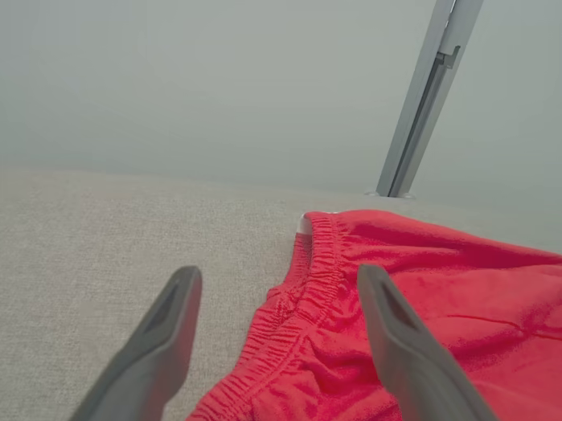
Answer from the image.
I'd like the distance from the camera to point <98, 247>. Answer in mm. 273
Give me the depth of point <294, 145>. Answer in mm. 670
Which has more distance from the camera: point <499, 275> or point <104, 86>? point <104, 86>
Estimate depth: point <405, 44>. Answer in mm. 611
